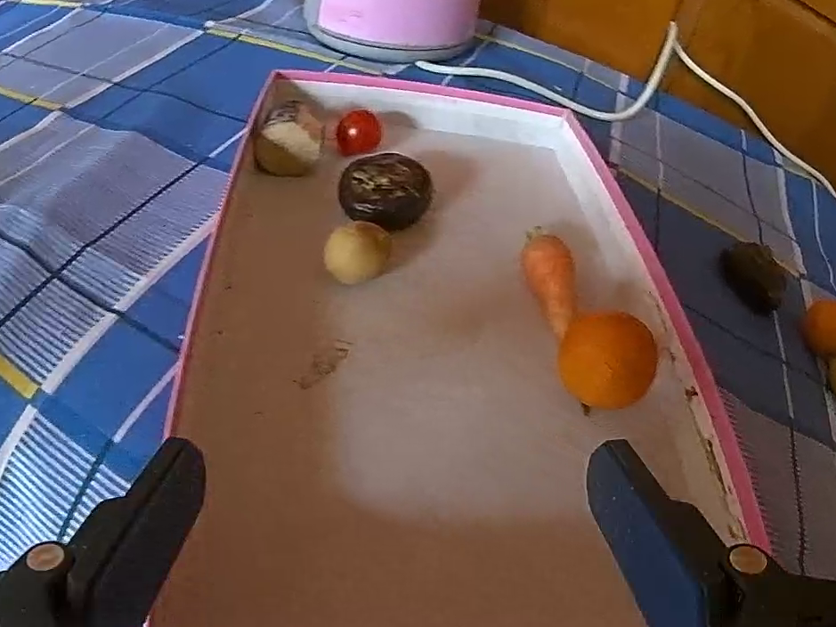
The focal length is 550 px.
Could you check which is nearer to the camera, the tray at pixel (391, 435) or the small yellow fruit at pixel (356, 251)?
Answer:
Pretty sure it's the tray.
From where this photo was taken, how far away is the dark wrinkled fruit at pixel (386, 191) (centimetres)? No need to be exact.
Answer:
It's roughly 24 cm from the lens.
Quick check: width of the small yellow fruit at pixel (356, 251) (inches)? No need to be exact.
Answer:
That'd be about 1 in.
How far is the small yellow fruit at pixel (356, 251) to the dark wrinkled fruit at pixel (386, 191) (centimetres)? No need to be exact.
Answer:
I'd say 4 cm.
